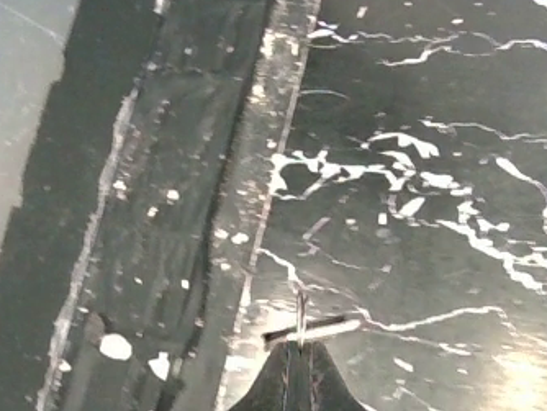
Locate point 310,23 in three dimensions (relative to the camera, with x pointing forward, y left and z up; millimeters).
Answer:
(388, -22, 105)

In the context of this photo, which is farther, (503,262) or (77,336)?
(77,336)

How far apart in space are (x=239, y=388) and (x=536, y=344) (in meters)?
0.153

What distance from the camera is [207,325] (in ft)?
1.148

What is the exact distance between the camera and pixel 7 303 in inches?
14.68

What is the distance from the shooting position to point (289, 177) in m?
0.360

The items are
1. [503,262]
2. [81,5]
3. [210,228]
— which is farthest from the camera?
[81,5]

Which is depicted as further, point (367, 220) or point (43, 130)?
point (43, 130)

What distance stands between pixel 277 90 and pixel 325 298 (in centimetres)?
12.6

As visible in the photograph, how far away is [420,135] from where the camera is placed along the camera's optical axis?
1.152ft

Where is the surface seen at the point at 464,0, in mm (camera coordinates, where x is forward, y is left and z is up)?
(369, -108, 115)

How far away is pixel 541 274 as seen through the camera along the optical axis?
317 millimetres

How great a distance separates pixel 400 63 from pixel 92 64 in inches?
7.31

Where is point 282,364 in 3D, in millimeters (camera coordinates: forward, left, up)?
(125, -2, -31)

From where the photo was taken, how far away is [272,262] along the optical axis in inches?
13.70

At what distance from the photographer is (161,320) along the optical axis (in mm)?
356

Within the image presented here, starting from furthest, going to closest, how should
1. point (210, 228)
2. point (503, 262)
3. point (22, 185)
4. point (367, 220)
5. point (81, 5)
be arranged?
point (81, 5), point (22, 185), point (210, 228), point (367, 220), point (503, 262)

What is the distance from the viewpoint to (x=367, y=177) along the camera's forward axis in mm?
351

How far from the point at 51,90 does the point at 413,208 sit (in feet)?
0.759

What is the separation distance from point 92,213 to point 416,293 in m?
0.190

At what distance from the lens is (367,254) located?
0.338 metres

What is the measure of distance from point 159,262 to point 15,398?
4.34 inches
